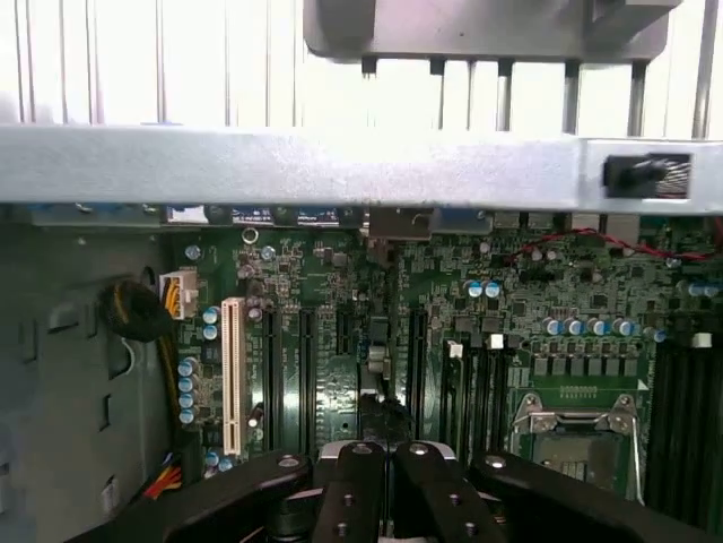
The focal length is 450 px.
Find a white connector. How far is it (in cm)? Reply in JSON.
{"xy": [184, 302], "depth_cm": 23.1}
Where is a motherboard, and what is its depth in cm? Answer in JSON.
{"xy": [513, 336], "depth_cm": 23.6}
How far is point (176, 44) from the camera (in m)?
0.254
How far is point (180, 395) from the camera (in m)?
0.250
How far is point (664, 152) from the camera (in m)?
0.097
